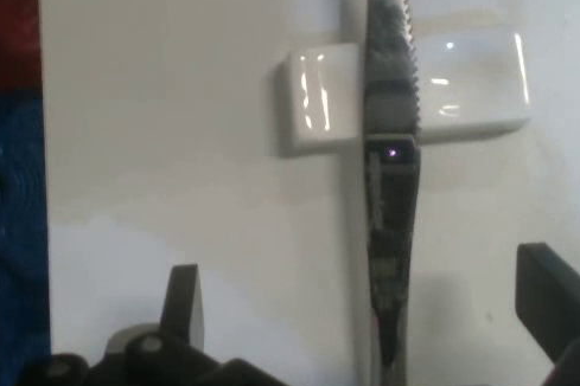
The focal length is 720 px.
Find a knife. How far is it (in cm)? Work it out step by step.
Position in the image: (390, 82)
Edge pixels: (364, 155), (419, 154)
Span in the image = sqrt((419 - 364)^2 + (155 - 154)^2) = 55 px
True span ≈ 1.6 cm
Distance from the camera = focal length * true span / span in the image = 720 * 1.6 / 55 = 20.9 cm
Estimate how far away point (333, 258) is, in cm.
23.4
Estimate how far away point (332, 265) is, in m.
0.23
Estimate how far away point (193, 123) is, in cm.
24.3
